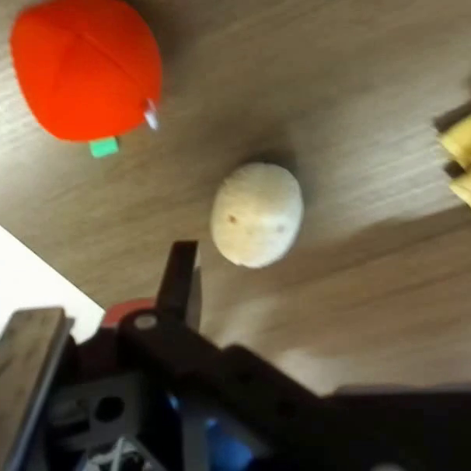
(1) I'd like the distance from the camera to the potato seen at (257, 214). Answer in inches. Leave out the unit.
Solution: 9.9
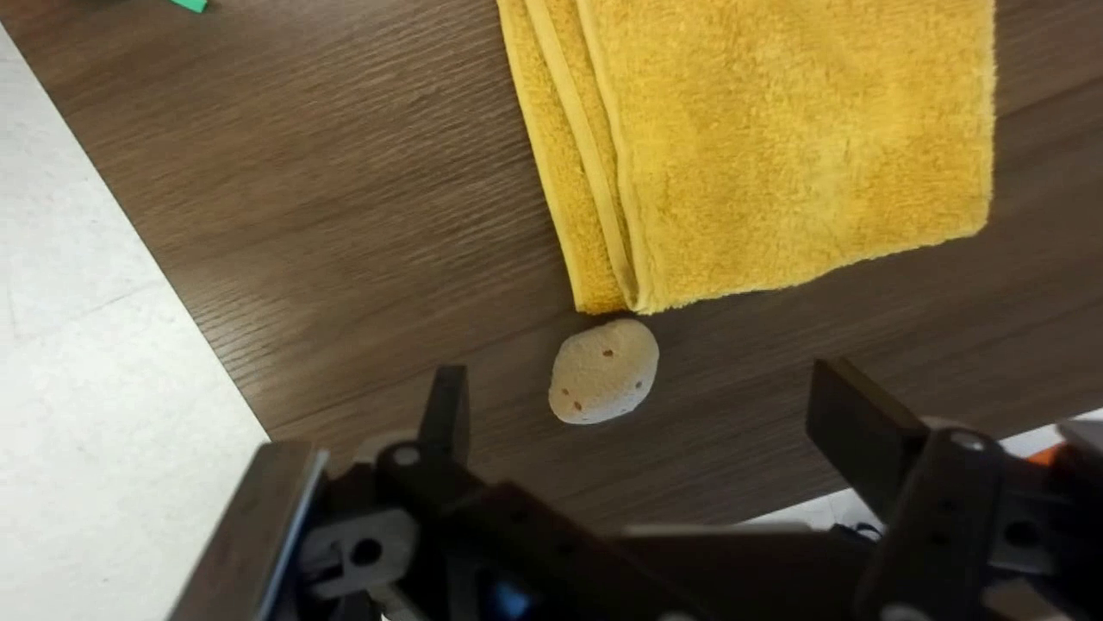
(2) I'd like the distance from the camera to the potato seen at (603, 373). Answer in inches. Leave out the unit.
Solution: 11.3
